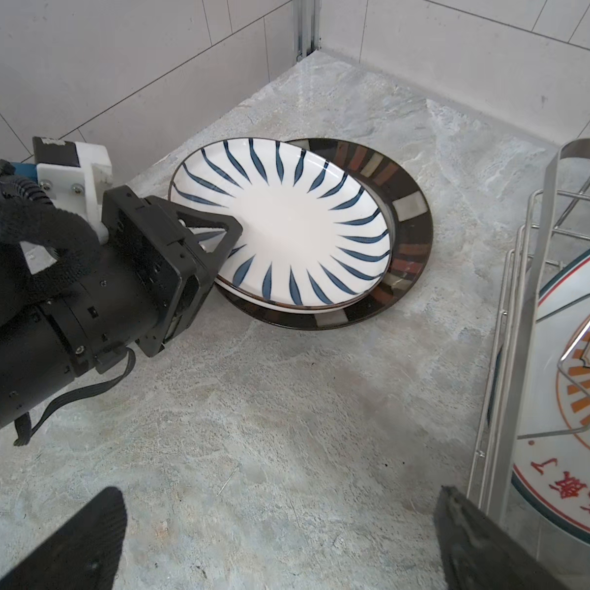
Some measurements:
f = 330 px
For alignment with the dark patterned plate at pixel (408, 241), the direction of travel is right.
The camera is separated from the dark patterned plate at pixel (408, 241) by 30.7cm.
